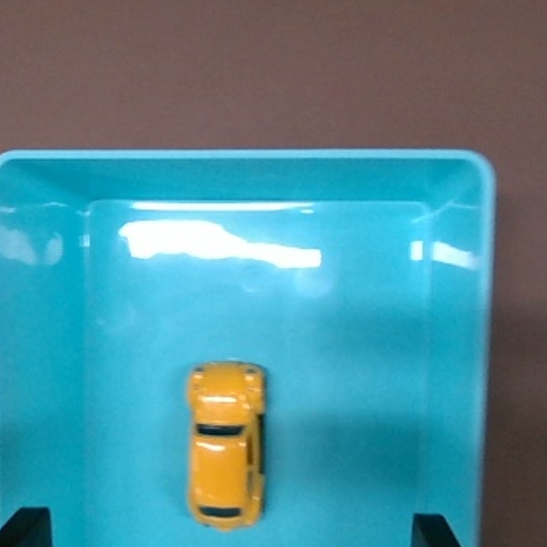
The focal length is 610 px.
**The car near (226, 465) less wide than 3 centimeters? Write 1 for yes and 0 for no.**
0

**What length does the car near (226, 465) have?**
10.4 centimeters, roughly.

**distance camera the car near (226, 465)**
Estimated at 36.1 centimeters.

